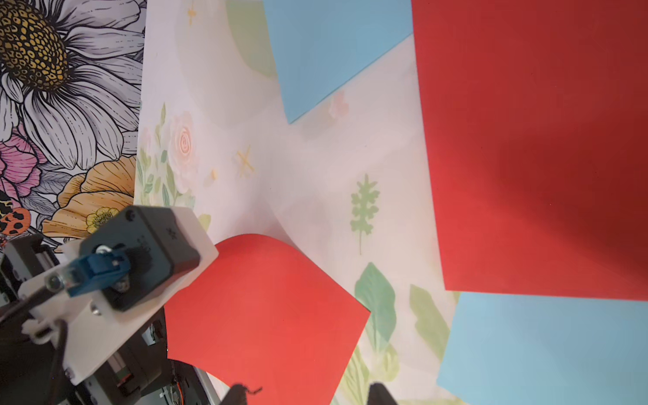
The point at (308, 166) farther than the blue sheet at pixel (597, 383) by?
About 4.2 in
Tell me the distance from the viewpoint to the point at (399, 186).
About 7.0 in
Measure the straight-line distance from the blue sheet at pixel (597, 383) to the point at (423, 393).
About 3.2 in
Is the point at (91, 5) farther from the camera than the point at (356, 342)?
Yes
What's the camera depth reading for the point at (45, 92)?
About 16.9 in
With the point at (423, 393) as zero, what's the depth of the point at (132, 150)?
About 14.5 in
